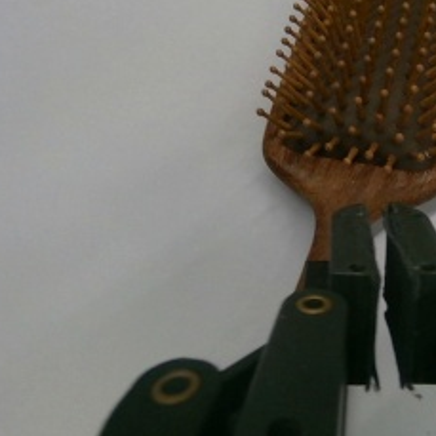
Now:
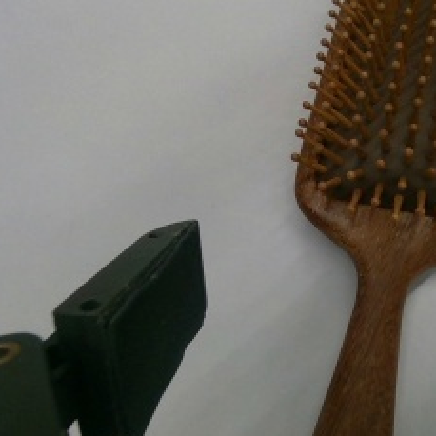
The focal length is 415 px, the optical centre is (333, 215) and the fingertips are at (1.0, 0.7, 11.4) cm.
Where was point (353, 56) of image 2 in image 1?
[313, 24]
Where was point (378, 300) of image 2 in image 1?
[333, 238]
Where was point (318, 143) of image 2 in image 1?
[285, 105]
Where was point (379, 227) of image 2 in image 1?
[336, 176]
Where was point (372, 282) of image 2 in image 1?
[328, 224]
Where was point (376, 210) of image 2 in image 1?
[334, 162]
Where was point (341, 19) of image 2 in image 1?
out of view
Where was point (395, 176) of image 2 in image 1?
[350, 129]
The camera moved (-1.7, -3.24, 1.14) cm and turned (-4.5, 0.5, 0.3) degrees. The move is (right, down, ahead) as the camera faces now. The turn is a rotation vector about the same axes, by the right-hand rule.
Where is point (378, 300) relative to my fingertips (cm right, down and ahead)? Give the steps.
In image 1: (333, 238)
Lens distortion: small
Corrected for the turn = (333, 238) rotated by (4.5, -0.5, -0.3) degrees = (329, 205)
Disparity in y = 205 − 300 = -95 px
Pixels from centre = 205 − 215 = -10 px
Depth = (focal length × move down − pixels from centre × move ahead) ÷ disparity = (415 × (-3.24) − (-10) × 1.14) ÷ (-95) = (-1344.6 − (-11.4)) ÷ (-95) = -1333.2 ÷ (-95) = 14.0 cm
Right of the camera = (x − centre x) × depth ÷ focal length = (378 − 333) × 14.0 ÷ 415 = 1.5 cm
Down from the camera = (y − centre y) × depth ÷ focal length = (300 − 215) × 14.0 ÷ 415 = 2.9 cm
Offset = (right, down, depth) − fingertips = (1.5, 2.9, 14.0) − (1.0, 0.7, 11.4) = (0.5, 2.2, 2.6) cm
Between the fingers? no
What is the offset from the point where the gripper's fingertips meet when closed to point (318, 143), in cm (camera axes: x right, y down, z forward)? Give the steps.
In image 1: (285, 105)
Lens distortion: small
Corrected for the turn = (285, 105) rotated by (4.5, -0.5, -0.3) degrees = (279, 69)
Disparity in y = 69 − 143 = -74 px
Pixels from centre = 69 − 215 = -146 px
Depth = (focal length × move down − pixels from centre × move ahead) ÷ disparity = (415 × (-3.24) − (-146) × 1.14) ÷ (-74) = (-1344.6 − (-166.44)) ÷ (-74) = -1178.16 ÷ (-74) = 15.9 cm
Right of the camera = (x − centre x) × depth ÷ focal length = (318 − 333) × 15.9 ÷ 415 = -0.6 cm
Down from the camera = (y − centre y) × depth ÷ focal length = (143 − 215) × 15.9 ÷ 415 = -2.8 cm
Offset = (right, down, depth) − fingertips = (-0.6, -2.8, 15.9) − (1.0, 0.7, 11.4) = (-1.6, -3.5, 4.5) cm
Between the fingers? no
